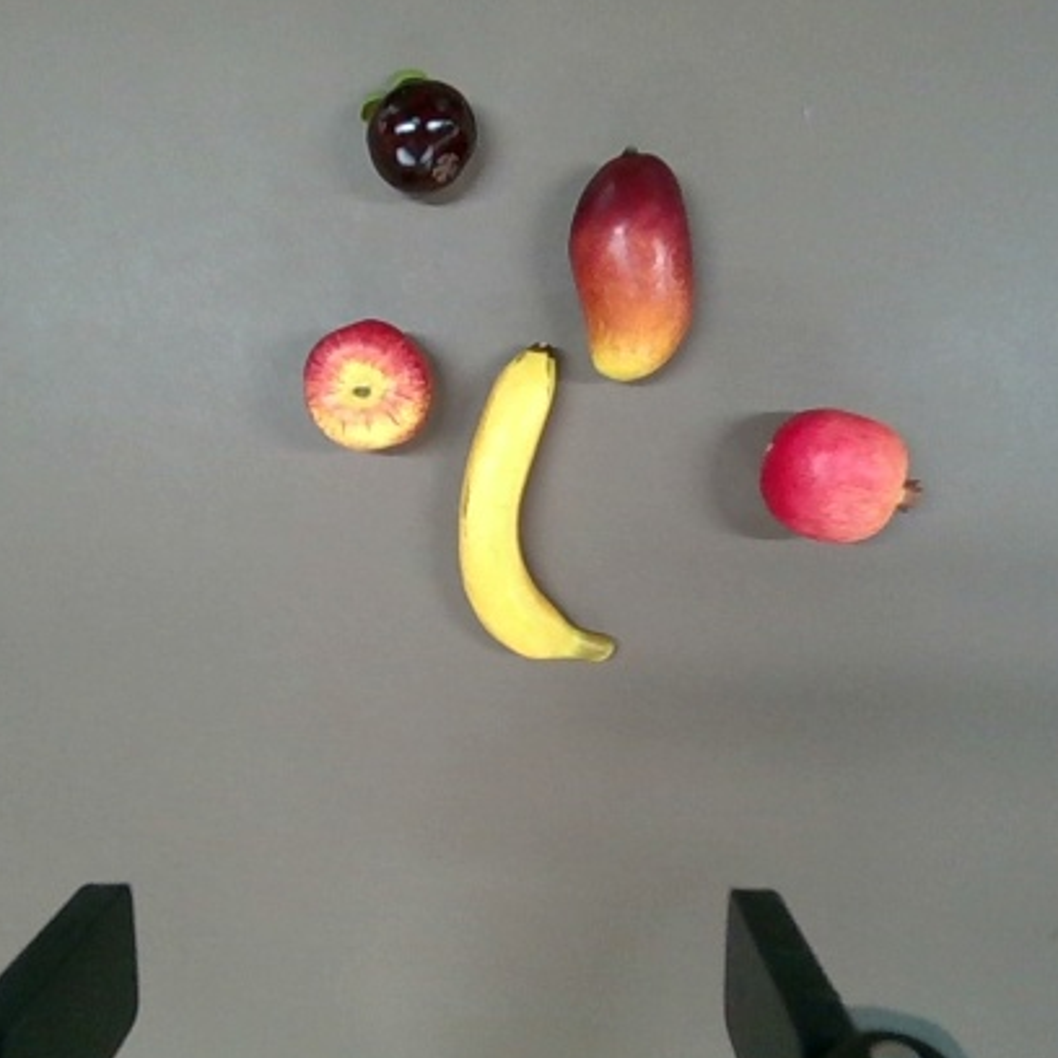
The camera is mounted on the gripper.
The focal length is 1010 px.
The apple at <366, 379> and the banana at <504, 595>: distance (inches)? 5.8 inches
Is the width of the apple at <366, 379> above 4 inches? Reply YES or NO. NO
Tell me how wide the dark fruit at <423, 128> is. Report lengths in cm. 6.0 centimetres
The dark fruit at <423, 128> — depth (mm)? 542 millimetres
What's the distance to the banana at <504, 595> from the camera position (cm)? 59.2 centimetres
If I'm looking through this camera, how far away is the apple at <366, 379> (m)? 0.548 metres
